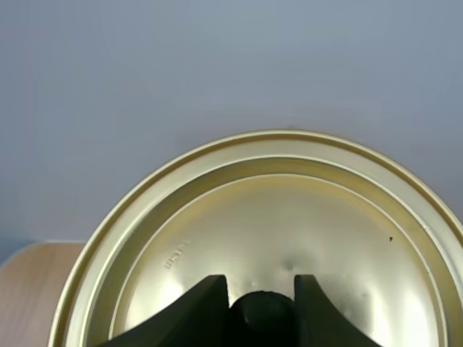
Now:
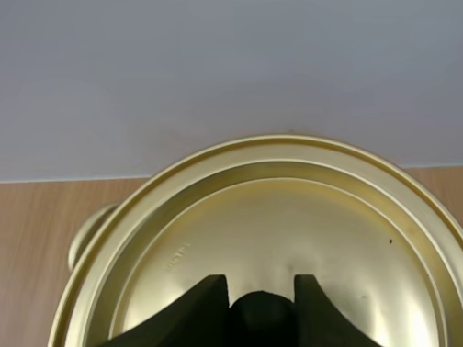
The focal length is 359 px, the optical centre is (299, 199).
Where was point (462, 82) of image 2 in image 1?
out of view
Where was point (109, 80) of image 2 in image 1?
hidden
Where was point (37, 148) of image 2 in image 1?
hidden
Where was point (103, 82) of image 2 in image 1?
hidden
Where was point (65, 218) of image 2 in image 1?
hidden
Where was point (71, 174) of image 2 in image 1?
hidden
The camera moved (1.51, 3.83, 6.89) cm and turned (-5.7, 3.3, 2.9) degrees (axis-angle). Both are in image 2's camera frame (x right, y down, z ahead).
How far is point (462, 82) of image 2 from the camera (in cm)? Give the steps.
In image 1: out of view, so can't triangulate
Depth ≈ 20.5 cm
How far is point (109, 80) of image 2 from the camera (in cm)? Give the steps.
In image 1: hidden, so can't triangulate
Depth ≈ 19.4 cm
